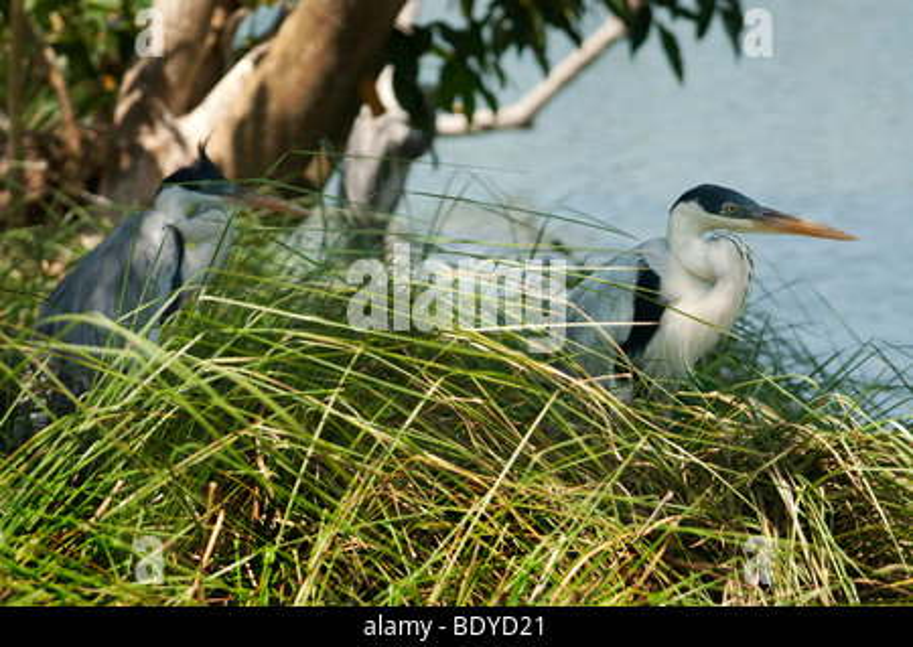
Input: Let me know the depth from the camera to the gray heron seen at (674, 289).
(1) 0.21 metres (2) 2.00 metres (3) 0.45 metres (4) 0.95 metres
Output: 2
